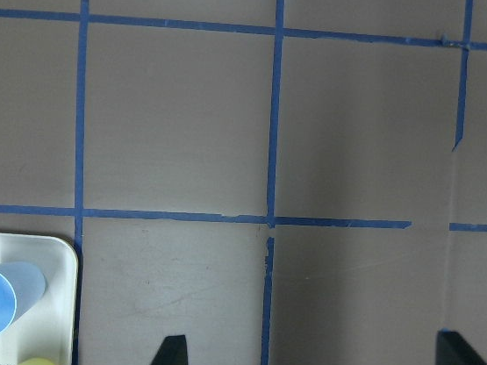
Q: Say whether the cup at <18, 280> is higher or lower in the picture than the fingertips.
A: higher
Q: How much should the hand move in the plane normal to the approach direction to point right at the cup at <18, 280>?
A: left by 0.301 meters; down by 0.068 meters
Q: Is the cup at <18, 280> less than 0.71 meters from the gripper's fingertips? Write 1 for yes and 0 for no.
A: 1
